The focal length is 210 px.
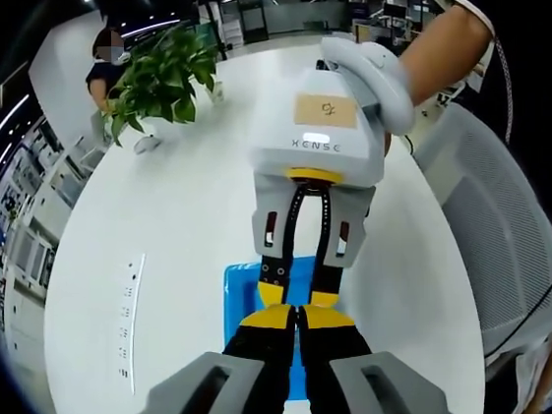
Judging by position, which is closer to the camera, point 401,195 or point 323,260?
point 323,260

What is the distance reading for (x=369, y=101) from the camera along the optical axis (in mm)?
74

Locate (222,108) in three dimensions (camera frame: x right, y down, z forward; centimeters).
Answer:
(-19.4, -34.7, 66.2)

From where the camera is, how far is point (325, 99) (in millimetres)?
73

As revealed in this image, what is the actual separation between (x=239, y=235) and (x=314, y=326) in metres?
0.270

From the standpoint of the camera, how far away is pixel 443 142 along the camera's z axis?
29.9cm

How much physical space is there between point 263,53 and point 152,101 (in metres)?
1.241

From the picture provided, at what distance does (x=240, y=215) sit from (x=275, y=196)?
0.224m

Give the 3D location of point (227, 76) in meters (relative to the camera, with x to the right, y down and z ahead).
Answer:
(-0.281, -0.719, 0.962)

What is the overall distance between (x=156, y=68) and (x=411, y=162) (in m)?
0.655

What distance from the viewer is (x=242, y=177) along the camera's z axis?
0.420 m

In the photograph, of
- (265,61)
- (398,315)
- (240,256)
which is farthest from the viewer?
(265,61)

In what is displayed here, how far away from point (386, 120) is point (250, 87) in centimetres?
83.4

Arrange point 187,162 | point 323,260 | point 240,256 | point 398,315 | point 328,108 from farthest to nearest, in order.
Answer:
point 187,162, point 240,256, point 398,315, point 323,260, point 328,108

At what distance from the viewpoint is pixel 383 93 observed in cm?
6.8

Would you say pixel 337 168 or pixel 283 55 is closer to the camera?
pixel 337 168

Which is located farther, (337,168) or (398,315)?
(398,315)

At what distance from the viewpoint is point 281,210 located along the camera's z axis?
0.489 feet

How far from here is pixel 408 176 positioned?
344 millimetres

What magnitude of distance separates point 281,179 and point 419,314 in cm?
25.8

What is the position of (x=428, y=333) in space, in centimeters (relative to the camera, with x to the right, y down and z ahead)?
(20.2, 17.3, 18.4)

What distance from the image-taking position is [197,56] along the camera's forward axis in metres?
0.429

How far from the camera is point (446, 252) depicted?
0.796ft
